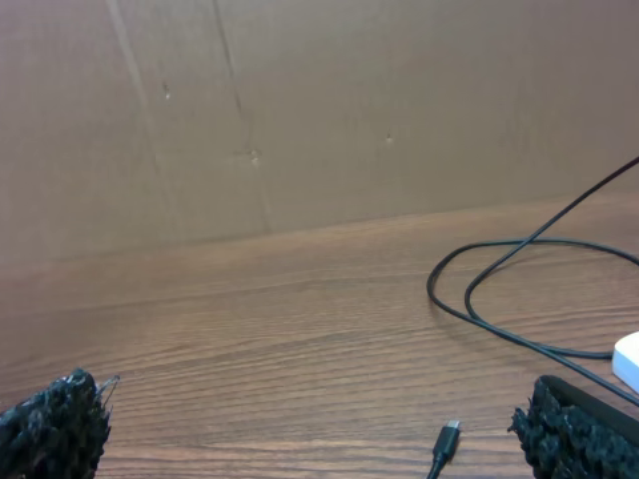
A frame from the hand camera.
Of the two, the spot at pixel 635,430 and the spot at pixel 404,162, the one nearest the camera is the spot at pixel 635,430.
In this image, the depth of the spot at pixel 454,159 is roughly 23.2 in.
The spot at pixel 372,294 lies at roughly 18.1 in from the camera.
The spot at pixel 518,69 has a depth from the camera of 21.0 in.
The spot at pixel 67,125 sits 24.8 in from the camera.
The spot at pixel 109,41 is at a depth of 22.7 in.
